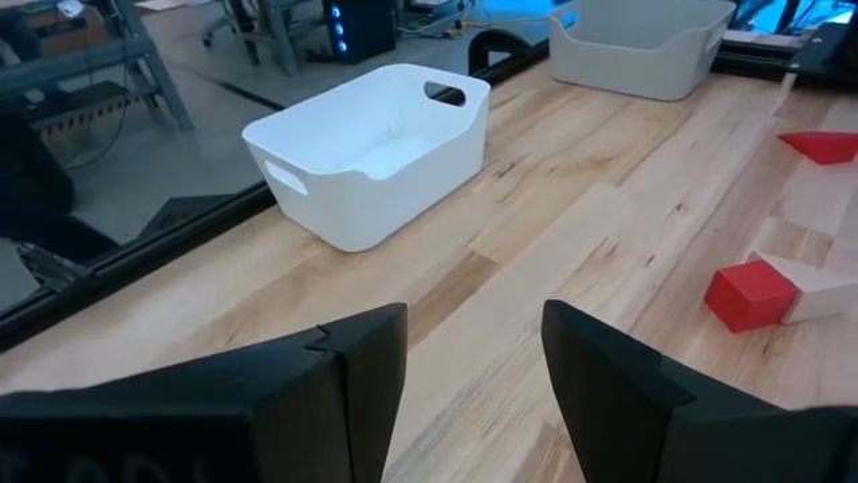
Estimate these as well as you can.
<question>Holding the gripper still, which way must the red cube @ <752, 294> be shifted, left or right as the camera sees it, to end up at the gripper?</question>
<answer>left</answer>
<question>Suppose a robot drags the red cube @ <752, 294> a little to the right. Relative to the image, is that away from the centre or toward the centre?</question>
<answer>away from the centre</answer>
